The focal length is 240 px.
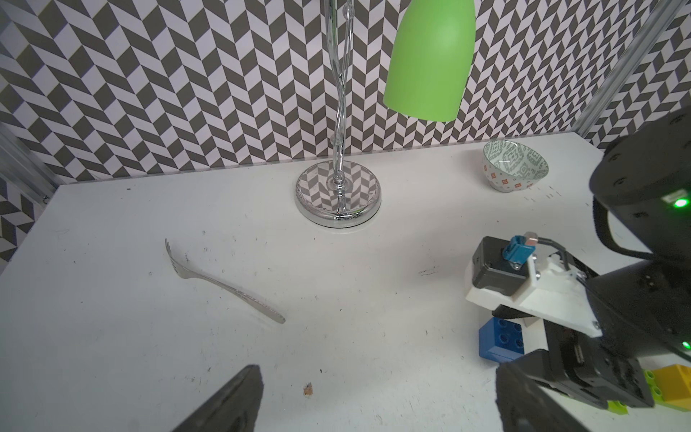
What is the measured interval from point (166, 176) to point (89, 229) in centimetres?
11.9

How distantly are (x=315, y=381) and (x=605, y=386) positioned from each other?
23.2 centimetres

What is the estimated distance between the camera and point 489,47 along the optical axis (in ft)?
1.44

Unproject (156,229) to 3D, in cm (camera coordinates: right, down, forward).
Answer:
(-29.4, -0.1, 34.2)

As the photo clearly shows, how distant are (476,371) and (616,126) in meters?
0.76

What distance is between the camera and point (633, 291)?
160 mm

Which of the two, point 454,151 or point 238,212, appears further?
point 454,151

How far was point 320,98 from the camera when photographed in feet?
1.36

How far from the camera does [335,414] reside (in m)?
0.23

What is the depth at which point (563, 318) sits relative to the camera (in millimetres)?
172

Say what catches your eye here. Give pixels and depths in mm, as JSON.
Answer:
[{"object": "metal fork", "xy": [225, 284], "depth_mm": 298}]

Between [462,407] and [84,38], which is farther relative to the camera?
[84,38]

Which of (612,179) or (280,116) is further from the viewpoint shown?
(280,116)

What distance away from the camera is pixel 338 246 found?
0.35 metres

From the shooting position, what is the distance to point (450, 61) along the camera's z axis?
0.21 meters

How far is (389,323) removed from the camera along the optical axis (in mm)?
288

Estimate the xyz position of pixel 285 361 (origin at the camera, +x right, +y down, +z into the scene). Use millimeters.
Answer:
(-82, 129, 253)

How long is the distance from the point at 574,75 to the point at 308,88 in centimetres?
60.2
